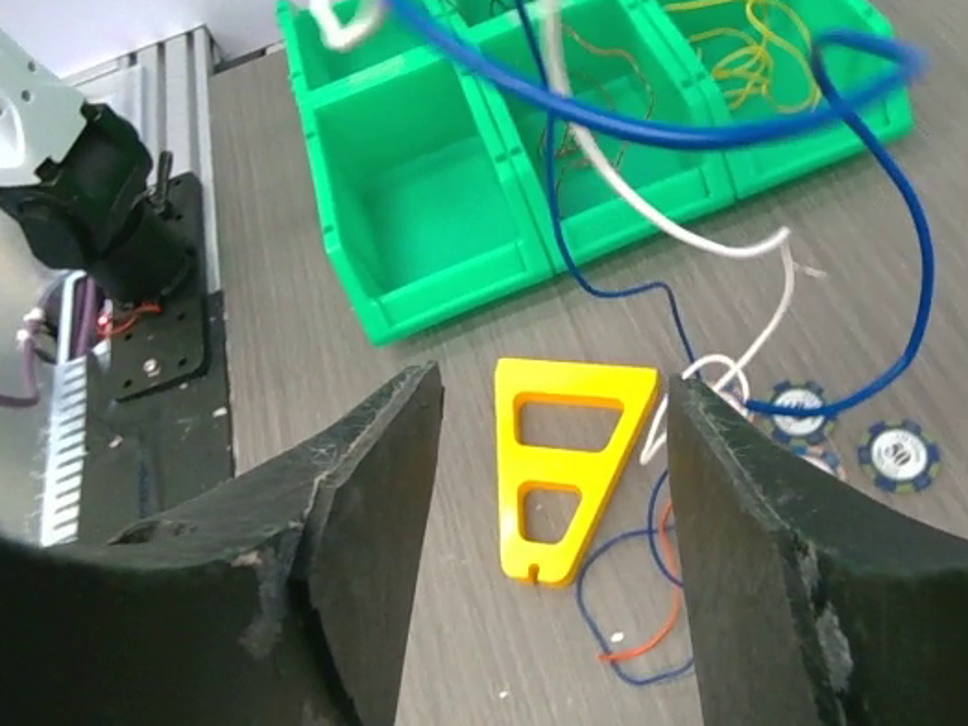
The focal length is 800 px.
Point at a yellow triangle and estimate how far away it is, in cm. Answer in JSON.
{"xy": [586, 385], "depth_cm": 46.1}
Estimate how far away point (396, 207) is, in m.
0.588
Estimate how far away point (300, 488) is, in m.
0.090
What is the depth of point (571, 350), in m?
0.493
